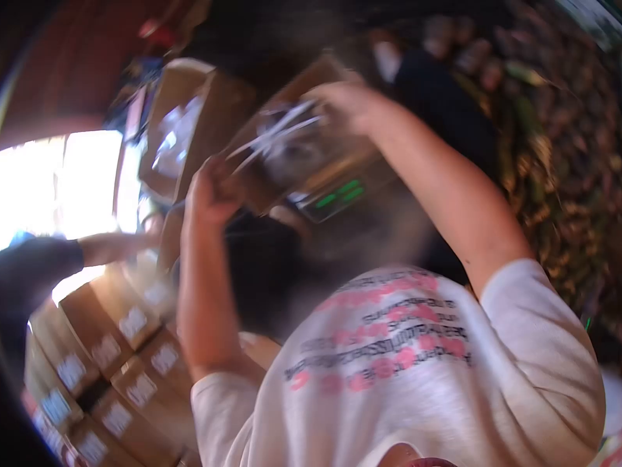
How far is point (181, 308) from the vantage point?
284 millimetres

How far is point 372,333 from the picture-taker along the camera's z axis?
0.231 m

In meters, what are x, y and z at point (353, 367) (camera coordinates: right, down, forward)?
(0.037, 0.130, 0.205)

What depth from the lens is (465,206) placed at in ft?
0.661

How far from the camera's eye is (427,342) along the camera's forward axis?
0.178m

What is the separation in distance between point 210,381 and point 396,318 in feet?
0.766

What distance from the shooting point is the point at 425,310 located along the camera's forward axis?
0.217m

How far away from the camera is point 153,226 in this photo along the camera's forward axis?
2.618 ft

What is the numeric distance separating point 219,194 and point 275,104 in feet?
0.529

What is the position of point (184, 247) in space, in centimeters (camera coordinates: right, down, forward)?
(-17.6, 1.9, 29.8)

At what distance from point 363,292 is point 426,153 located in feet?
0.600

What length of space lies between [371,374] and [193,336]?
0.740 ft

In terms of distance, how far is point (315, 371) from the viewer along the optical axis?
0.208 m

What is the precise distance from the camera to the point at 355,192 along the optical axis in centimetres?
63.2

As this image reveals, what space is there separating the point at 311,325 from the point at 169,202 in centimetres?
51.7

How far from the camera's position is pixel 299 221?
0.659 metres

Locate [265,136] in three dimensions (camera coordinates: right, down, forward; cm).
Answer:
(-7.3, -14.4, 33.7)
